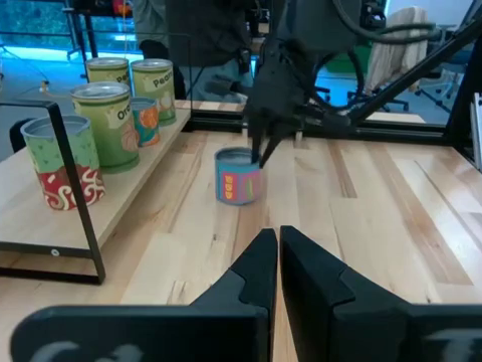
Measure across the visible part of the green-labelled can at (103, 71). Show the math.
True size: about 5.8 cm
Endpoints: (87, 71), (128, 71)
Size in pixels = 128 - 87 = 41 px
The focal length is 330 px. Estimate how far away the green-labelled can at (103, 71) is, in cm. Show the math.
Depth = focal length * true size / size in pixels = 330 * 5.8 / 41 = 46.7 cm
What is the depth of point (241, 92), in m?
0.40
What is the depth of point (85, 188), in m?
0.34
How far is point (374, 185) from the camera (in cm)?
50.6
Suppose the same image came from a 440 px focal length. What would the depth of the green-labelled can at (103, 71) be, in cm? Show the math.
Depth = focal length * true size / size in pixels = 440 * 5.8 / 41 = 62.2 cm
